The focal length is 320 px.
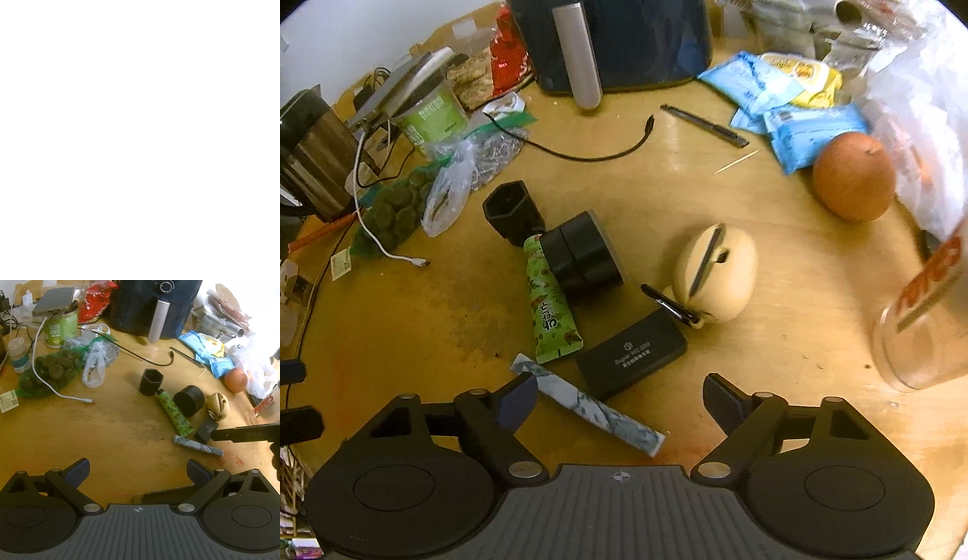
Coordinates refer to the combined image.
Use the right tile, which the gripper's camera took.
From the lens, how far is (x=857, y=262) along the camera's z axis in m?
0.205

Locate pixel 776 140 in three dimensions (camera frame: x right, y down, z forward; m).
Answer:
(0.133, -0.148, 0.243)

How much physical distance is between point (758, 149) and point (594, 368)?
0.803 feet

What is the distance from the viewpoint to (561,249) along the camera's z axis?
190 millimetres

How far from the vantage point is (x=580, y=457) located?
0.183 metres

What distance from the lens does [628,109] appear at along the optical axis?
0.305 m

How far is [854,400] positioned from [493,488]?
20.9 cm

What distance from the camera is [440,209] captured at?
11.33 inches

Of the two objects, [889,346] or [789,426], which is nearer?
[789,426]

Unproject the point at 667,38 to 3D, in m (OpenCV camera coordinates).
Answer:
(0.043, -0.291, 0.263)

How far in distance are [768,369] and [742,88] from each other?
285mm

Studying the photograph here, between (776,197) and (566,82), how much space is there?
27.0 centimetres

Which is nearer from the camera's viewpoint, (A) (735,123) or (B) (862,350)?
(B) (862,350)

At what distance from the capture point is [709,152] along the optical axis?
10.40 inches

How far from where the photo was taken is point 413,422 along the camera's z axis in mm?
65

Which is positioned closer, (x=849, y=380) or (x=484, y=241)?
(x=849, y=380)

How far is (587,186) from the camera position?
25.7 cm
